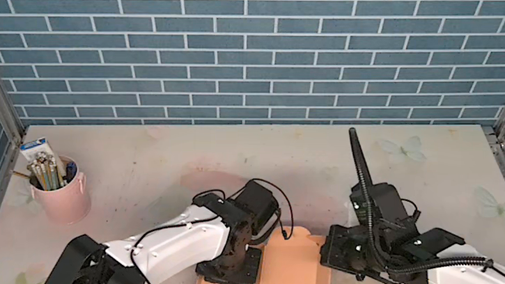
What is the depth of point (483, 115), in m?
1.245
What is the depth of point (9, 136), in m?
1.253
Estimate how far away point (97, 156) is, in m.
1.180
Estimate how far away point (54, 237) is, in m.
1.045
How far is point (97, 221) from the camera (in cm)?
106.9
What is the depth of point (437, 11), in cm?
102.8
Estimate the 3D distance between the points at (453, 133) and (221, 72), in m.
0.585
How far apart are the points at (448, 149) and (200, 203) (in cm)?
77.1
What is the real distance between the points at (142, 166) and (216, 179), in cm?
17.7
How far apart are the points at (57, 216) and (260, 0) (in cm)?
60.0
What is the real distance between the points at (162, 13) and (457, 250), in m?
0.722
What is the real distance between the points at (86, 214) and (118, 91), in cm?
30.1
